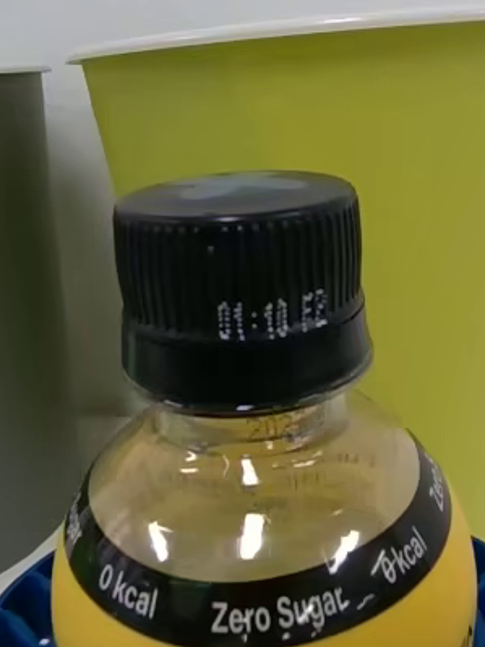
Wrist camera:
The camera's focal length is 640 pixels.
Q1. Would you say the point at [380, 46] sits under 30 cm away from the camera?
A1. Yes

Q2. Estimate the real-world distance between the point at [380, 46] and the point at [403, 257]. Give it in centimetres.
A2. 5.8 cm

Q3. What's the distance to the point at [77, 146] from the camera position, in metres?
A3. 0.381 m

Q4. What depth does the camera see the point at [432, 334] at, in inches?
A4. 7.8 in

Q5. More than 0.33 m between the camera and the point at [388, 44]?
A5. No

